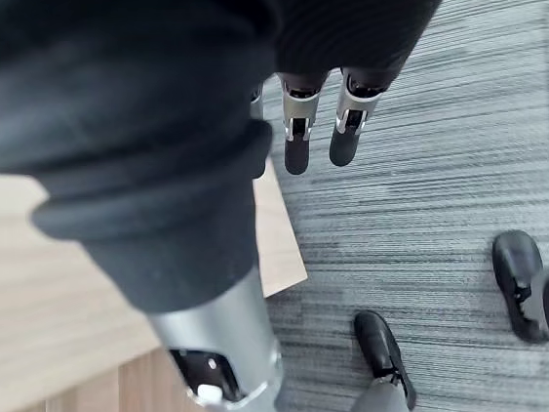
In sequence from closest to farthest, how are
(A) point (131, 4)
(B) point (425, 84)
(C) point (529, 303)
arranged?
(A) point (131, 4)
(C) point (529, 303)
(B) point (425, 84)

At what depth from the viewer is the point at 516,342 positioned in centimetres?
51.1

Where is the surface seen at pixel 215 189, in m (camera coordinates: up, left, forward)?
(0.003, 0.011, 0.053)

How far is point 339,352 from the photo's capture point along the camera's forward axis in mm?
604

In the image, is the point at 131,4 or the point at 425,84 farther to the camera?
the point at 425,84

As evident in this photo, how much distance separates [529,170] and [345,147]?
1.746 feet

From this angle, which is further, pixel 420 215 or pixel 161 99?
pixel 420 215

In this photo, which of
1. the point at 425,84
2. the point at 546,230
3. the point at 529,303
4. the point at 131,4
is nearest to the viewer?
the point at 131,4

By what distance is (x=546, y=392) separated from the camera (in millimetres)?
487

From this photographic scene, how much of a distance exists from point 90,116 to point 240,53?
2.6cm

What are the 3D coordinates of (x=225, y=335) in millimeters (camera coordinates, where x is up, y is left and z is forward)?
(-32, 12, 71)

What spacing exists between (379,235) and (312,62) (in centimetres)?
56.9

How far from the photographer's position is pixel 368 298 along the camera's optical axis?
598 millimetres

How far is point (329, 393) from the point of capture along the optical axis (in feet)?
1.975

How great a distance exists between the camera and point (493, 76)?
56.3cm

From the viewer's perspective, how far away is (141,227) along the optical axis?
4.9 centimetres

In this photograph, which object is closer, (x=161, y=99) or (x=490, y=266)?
(x=161, y=99)

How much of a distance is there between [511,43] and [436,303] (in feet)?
1.606

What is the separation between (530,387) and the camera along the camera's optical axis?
49.6 cm

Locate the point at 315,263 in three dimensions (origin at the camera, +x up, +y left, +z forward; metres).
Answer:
(-0.125, -0.088, 0.641)

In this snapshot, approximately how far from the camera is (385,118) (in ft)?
2.034

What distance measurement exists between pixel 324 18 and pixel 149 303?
0.069 metres

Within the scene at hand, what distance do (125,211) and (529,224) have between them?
2.184ft
